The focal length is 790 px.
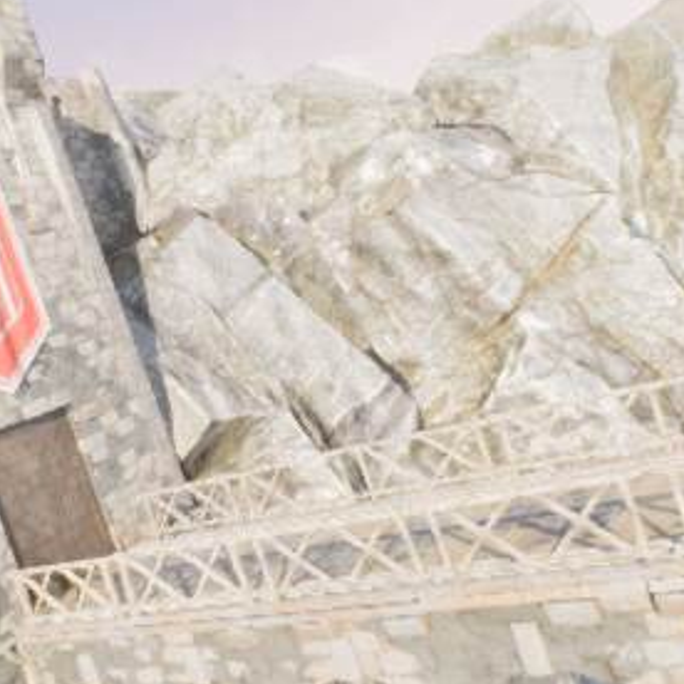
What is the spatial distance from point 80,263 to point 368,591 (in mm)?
12468

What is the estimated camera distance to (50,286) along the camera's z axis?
19.2 metres

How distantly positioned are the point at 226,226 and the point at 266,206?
1.87 m

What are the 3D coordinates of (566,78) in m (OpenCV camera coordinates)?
(8.16, -9.92, 31.08)

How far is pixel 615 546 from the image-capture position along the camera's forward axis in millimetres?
11007

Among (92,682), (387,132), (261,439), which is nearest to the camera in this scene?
(92,682)

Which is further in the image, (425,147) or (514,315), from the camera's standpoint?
(425,147)

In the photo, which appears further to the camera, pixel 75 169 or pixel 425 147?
pixel 425 147

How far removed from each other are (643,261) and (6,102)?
2028 centimetres

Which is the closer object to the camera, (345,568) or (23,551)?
(345,568)

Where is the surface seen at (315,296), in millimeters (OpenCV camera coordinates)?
(-1058, -1645, 28059)

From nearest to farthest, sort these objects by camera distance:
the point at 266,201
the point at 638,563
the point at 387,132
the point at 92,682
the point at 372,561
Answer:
1. the point at 638,563
2. the point at 372,561
3. the point at 92,682
4. the point at 266,201
5. the point at 387,132

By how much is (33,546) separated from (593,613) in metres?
11.9

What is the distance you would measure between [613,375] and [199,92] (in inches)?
780

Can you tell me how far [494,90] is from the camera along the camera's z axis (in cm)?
3127

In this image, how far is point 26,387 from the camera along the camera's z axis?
1765 cm

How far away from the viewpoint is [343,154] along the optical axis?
30.6 metres

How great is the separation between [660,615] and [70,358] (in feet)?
46.1

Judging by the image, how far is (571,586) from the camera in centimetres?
1060

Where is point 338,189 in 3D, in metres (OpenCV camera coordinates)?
(-0.29, -5.67, 29.58)

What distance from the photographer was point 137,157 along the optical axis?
27832mm

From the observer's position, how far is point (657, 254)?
90.1 feet

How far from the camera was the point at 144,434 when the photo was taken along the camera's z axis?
20736mm
